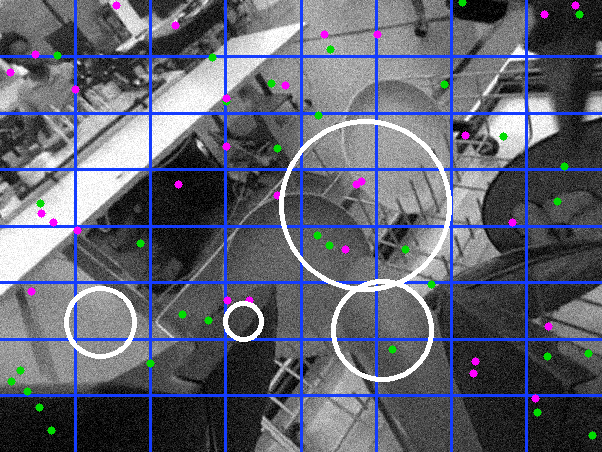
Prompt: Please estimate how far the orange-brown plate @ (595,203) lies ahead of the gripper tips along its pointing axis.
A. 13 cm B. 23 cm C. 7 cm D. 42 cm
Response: B

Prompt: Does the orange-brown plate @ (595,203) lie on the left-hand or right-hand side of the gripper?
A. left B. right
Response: B

